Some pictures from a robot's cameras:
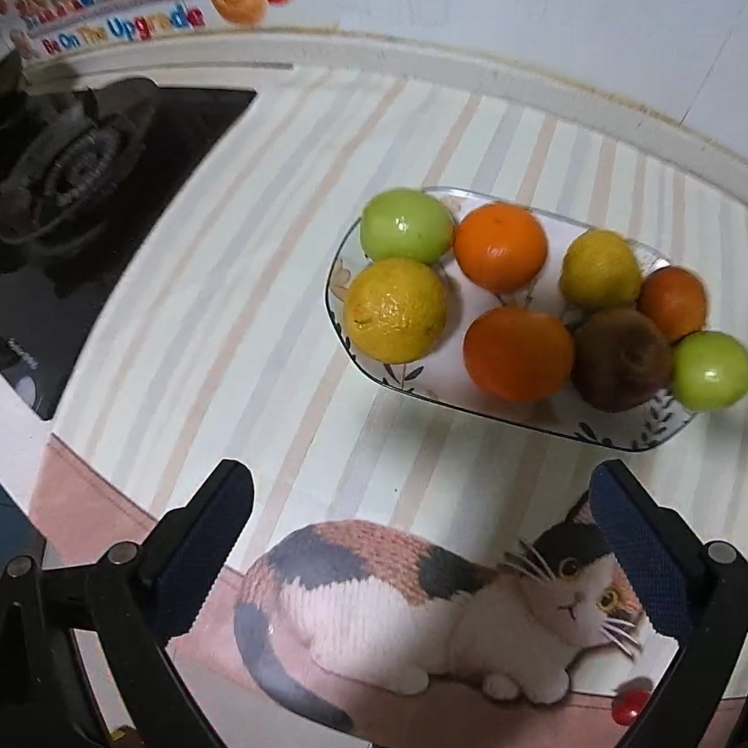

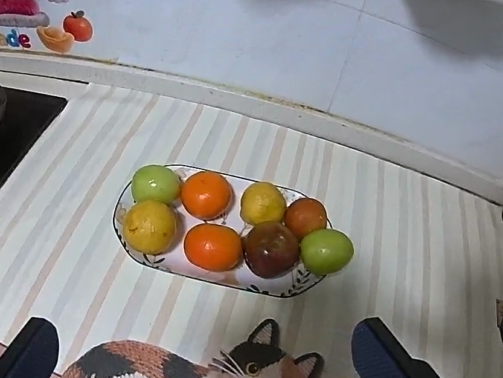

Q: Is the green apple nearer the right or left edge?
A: left
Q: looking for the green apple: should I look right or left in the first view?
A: right
